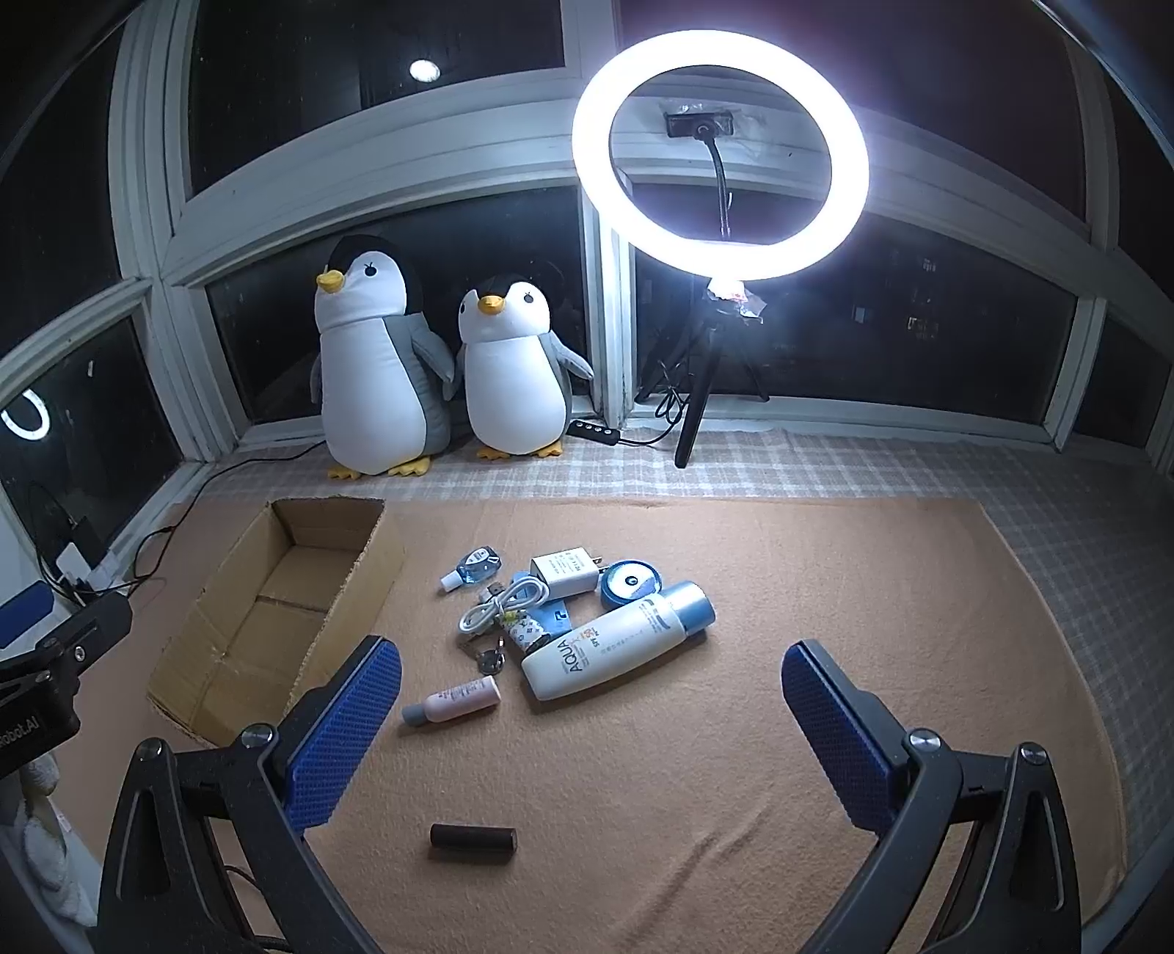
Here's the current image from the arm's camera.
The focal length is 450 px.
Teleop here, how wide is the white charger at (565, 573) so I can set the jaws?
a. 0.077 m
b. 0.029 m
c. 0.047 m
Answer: c. 0.047 m
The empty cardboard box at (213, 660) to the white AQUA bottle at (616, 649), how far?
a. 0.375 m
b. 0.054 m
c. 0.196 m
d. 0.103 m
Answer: a. 0.375 m
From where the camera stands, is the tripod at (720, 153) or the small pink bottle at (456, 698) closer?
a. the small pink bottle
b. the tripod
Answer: a. the small pink bottle
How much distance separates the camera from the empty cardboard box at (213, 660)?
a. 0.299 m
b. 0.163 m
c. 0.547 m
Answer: a. 0.299 m
